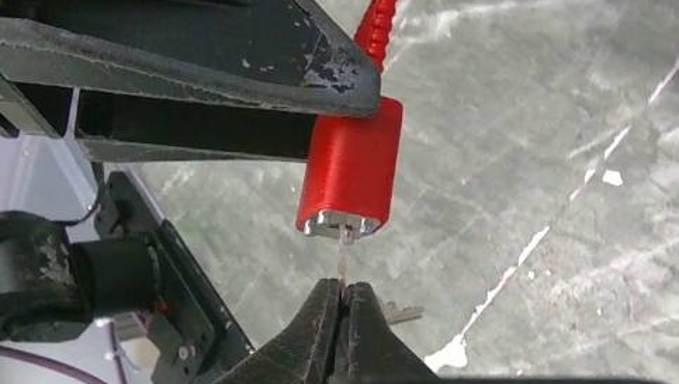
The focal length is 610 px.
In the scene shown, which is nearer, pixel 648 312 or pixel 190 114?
pixel 190 114

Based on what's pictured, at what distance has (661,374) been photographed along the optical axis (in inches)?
9.89

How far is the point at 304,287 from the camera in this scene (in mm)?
405

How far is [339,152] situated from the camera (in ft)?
0.469

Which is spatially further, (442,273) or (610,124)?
(442,273)

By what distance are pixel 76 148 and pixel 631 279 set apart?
0.541 metres

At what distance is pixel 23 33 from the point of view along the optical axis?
11.7 cm

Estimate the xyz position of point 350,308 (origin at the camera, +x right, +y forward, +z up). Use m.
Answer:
(0.002, 0.122, -0.024)

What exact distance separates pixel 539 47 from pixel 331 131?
18.0 centimetres

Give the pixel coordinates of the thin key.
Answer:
(343, 260)

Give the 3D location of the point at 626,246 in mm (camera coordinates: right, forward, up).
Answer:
(126, 261, -24)

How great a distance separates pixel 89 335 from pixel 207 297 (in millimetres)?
203

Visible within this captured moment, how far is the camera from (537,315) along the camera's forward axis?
0.290 meters

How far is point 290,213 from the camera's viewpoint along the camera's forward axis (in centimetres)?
41.3

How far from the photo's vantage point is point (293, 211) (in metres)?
0.411

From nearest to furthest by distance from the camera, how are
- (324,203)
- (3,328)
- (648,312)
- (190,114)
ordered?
1. (324,203)
2. (190,114)
3. (648,312)
4. (3,328)

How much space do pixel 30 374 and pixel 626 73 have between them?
2.424ft

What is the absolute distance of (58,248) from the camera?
44.6 centimetres
